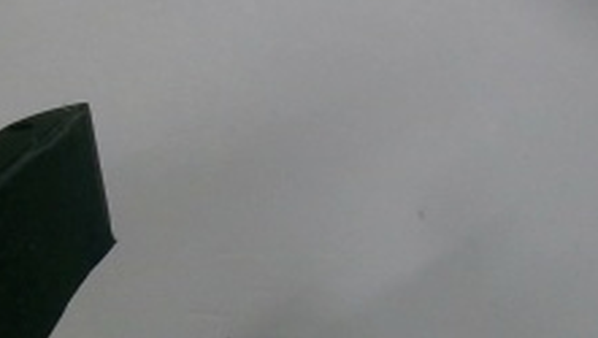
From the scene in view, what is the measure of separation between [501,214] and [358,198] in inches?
1.58

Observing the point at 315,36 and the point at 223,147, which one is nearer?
the point at 223,147

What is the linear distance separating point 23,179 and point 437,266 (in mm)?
106

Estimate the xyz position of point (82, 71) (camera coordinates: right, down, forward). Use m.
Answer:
(-0.068, -0.031, 0.188)

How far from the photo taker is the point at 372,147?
0.174 metres

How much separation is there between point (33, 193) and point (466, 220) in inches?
4.52

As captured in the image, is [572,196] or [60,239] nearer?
[60,239]

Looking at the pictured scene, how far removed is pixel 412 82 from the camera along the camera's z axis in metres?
0.190

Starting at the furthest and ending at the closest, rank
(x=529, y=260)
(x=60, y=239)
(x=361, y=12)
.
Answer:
(x=361, y=12), (x=529, y=260), (x=60, y=239)

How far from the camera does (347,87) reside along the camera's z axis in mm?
188

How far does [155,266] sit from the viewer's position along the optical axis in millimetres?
149

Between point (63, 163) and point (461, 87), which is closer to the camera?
point (63, 163)

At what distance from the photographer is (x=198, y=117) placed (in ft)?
0.586

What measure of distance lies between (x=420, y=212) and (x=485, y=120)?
42mm

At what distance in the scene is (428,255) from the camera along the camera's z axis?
153 millimetres

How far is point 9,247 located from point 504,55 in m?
0.172

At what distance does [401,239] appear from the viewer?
0.156 m

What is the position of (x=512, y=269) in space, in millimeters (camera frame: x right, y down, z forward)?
(56, 26, 151)

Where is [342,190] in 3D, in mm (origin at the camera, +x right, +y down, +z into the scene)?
(12, 6, 164)

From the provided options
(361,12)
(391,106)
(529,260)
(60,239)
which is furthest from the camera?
(361,12)

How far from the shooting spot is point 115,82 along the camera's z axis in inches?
7.31

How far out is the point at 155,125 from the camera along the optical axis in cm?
17.6
